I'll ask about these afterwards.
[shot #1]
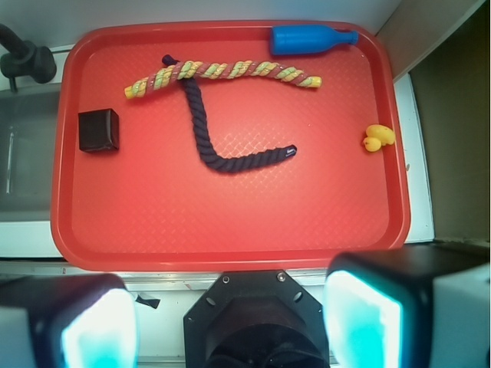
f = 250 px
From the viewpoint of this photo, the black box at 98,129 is 27.9 cm away.
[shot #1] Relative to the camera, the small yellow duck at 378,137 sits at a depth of 29.4 cm.
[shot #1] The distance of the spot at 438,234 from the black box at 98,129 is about 42.3 cm.
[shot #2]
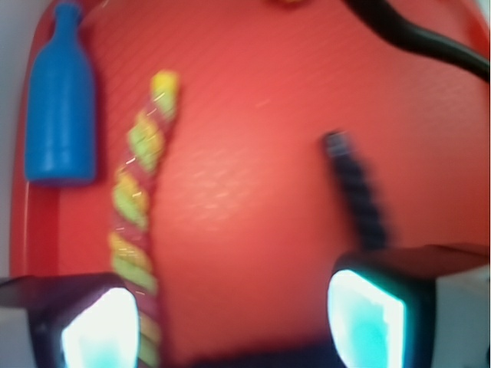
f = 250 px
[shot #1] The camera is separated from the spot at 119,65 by 30.9 cm.
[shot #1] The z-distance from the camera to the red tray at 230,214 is 29.2 cm.
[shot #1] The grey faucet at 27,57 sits 27.7 cm from the camera.
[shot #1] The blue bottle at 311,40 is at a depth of 29.7 cm.
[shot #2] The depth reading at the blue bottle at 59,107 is 12.0 cm.
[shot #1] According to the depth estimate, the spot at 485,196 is 23.0 cm from the camera.
